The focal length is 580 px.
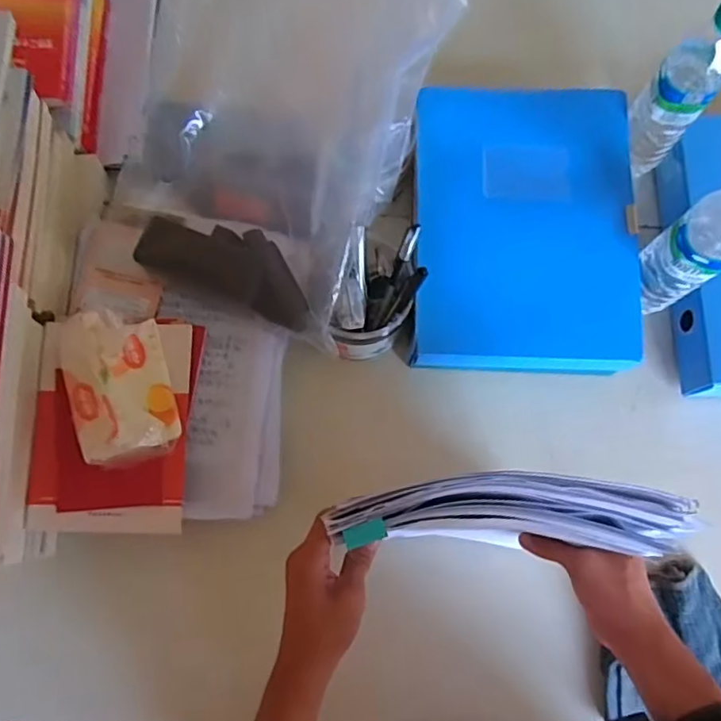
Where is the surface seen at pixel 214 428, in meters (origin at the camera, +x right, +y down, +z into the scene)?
(-0.153, 0.073, 0.597)

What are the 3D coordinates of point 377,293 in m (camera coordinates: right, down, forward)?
(0.018, -0.070, 0.658)

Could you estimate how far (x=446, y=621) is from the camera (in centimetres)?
61.1

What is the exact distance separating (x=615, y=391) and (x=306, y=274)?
391 mm

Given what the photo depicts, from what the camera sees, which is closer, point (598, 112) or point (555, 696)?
point (555, 696)

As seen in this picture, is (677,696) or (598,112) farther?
(598,112)

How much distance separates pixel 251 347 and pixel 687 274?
449mm

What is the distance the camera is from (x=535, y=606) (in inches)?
23.83

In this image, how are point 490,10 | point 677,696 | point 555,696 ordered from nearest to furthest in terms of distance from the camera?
point 677,696 < point 555,696 < point 490,10

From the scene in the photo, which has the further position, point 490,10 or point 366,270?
point 490,10

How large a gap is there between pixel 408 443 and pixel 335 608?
1.078 ft

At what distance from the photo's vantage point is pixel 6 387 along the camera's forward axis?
18.98 inches

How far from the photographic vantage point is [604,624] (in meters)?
0.441

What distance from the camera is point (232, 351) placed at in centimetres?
62.6

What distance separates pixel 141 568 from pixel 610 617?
0.460m

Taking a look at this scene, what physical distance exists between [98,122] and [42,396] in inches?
14.26

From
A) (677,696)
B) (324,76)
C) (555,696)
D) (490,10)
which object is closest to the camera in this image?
(677,696)

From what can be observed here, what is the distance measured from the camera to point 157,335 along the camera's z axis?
1.930 ft

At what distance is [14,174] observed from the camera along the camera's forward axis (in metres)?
0.560

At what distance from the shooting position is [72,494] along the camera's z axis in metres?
0.537

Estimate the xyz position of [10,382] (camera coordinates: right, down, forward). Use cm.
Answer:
(-30.3, 2.1, 49.4)

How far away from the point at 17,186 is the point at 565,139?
1.868 feet

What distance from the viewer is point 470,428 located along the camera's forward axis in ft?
2.353
